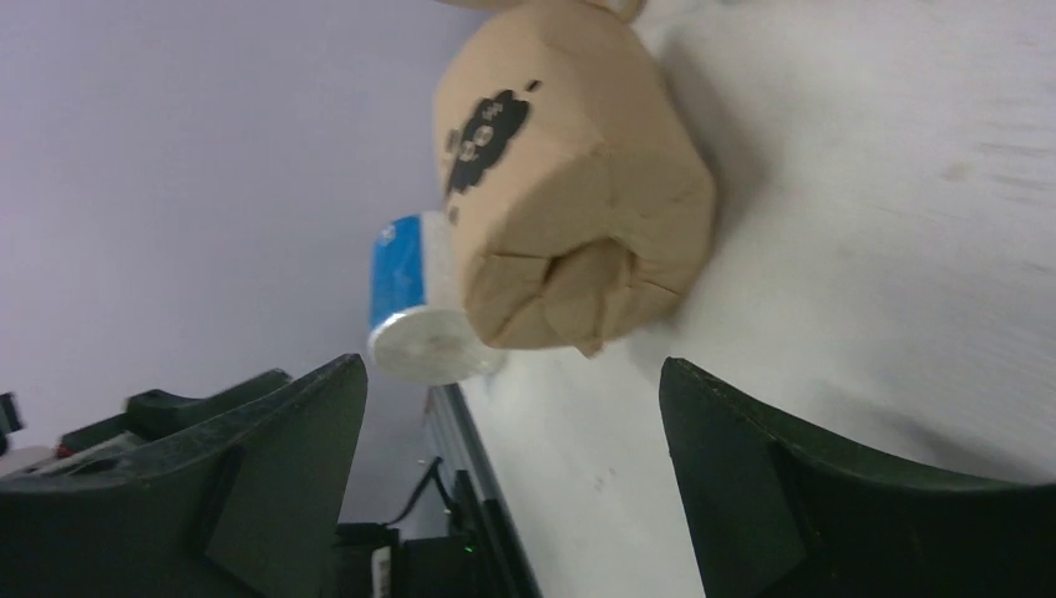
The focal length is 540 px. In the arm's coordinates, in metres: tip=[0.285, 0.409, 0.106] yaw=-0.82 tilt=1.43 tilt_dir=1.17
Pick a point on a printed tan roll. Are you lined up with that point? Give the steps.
Printed tan roll: pixel (577, 183)
Where the gripper would land if lowered straight down: (773, 376)
Error right in the image ≈ 0.003 m
Error up in the image ≈ 0.057 m
Image right, in the arm's axes = (cos(yaw), sin(yaw)) = (cos(-0.82), sin(-0.82)) = (0.682, -0.731)
Image up, in the arm's axes = (-sin(yaw), cos(yaw)) = (0.731, 0.682)
Move = error right × image right + error up × image up = 0.003 × (0.682, -0.731) + 0.057 × (0.731, 0.682) = (0.044, 0.037) m
Goal = tip + move = (0.285, 0.409) + (0.044, 0.037) = (0.329, 0.446) m
Distance to move = √(0.044² + 0.037²) = 0.057 m
Lined up (within 0.02 m)? 0.057 ≥ 0.02, so no
